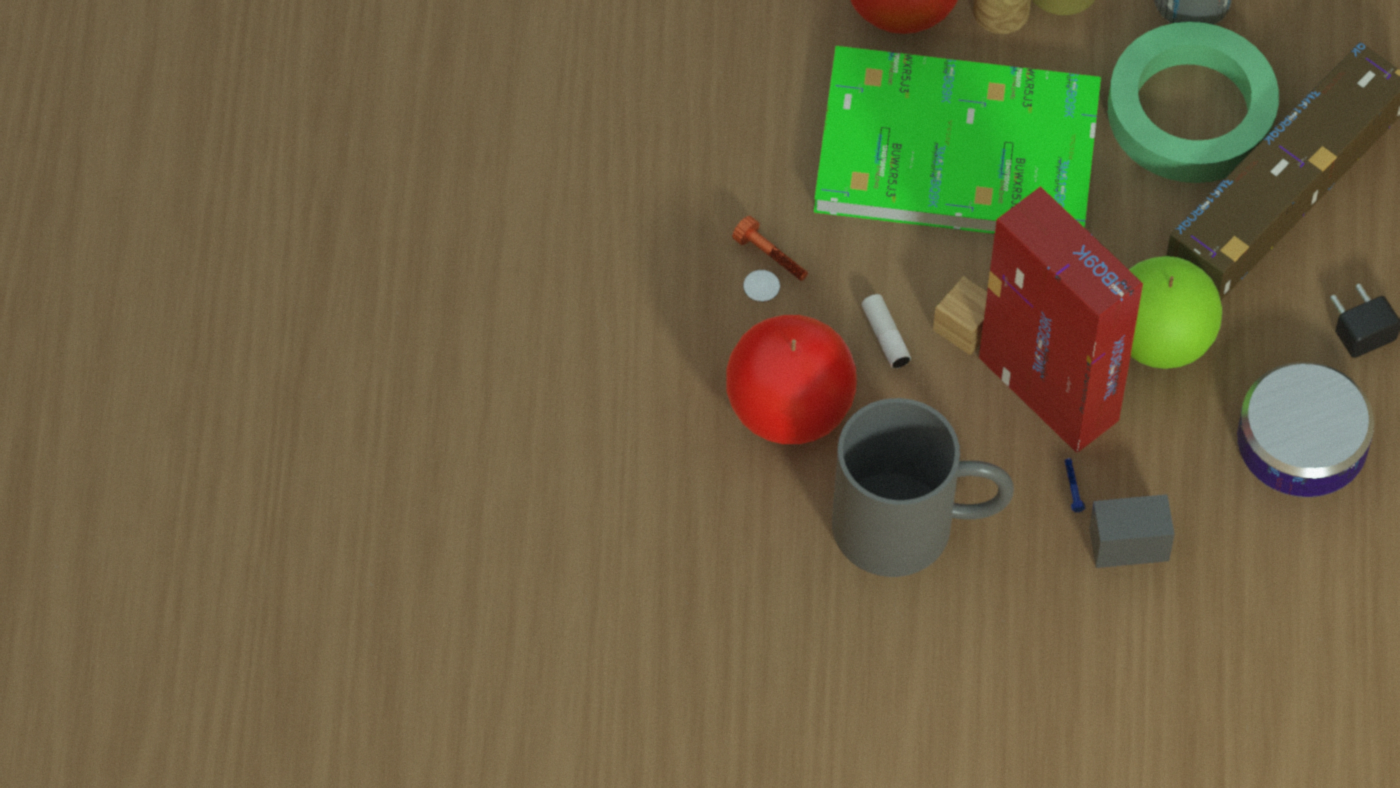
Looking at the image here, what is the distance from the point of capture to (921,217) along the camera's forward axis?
3.55 metres

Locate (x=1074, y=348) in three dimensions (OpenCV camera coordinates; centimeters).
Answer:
(23.5, -2.9, 337.6)

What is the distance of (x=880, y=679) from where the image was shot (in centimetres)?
338.8

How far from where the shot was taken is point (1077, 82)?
3.59 metres

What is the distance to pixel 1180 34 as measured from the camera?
360.4 cm

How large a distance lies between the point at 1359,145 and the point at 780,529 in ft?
1.56

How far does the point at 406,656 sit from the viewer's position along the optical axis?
339.0 centimetres

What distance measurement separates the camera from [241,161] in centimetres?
356.9

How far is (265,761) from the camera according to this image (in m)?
3.35

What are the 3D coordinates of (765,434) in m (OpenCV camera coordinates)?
(0.042, 0.026, 3.434)

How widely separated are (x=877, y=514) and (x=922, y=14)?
400 mm

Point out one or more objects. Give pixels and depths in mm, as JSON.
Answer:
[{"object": "block", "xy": [962, 315], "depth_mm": 3486}]

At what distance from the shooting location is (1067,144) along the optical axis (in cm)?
356.7

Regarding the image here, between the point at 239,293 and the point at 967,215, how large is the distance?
0.48 m

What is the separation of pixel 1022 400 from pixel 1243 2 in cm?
35.0
